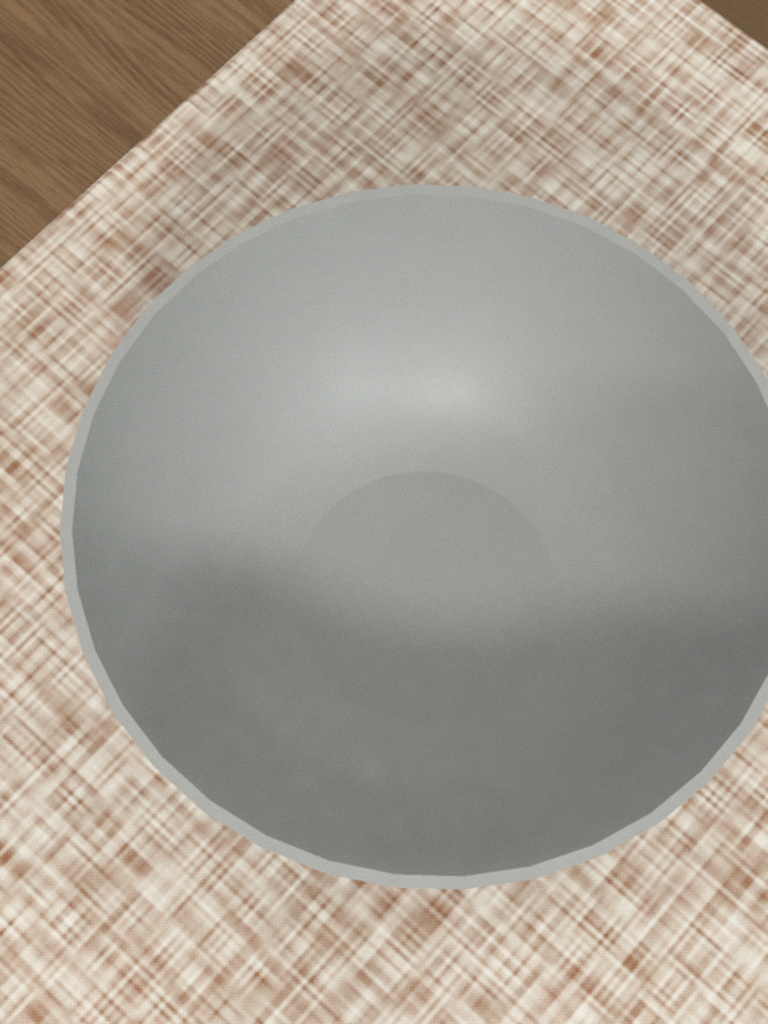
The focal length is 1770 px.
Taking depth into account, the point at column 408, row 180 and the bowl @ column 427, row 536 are 12.0 cm apart.
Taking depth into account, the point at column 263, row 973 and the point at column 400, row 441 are 15.5 cm apart.
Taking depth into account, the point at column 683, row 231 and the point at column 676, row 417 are 9.0 cm apart.
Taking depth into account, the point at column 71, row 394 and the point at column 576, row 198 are 16.8 cm apart.
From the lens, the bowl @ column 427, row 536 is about 50.9 cm away.
